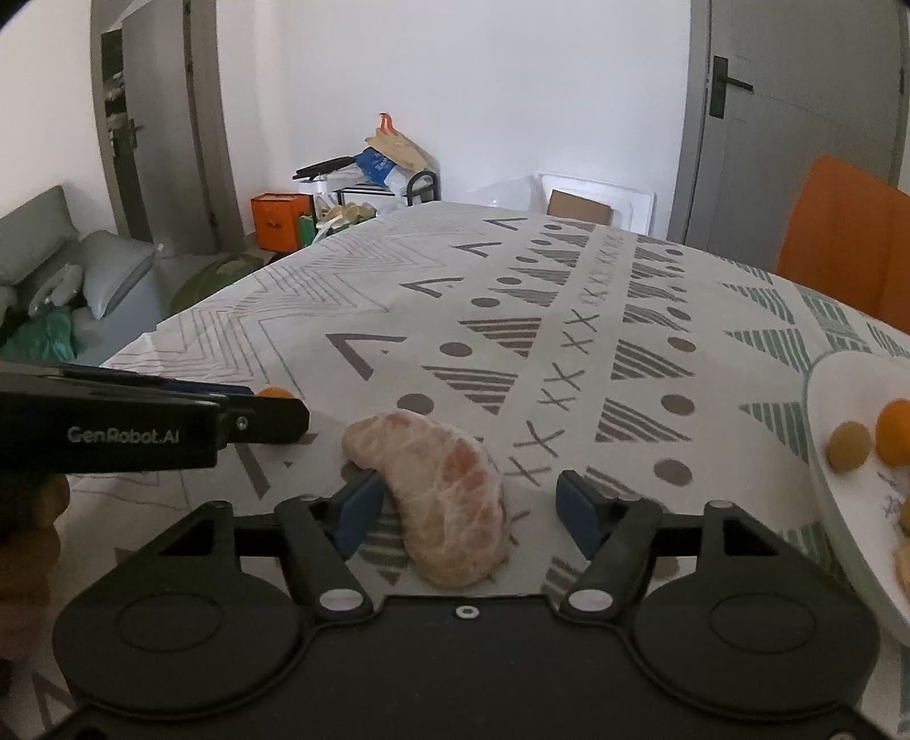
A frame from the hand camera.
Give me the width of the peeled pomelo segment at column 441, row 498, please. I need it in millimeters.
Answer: Approximately 37 millimeters.
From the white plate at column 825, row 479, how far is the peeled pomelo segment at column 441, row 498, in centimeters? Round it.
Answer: I'd say 14 centimeters.
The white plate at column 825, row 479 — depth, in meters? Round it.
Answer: Roughly 0.11 meters from the viewpoint.
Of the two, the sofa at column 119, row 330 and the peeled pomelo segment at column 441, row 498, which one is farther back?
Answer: The sofa, I'd say.
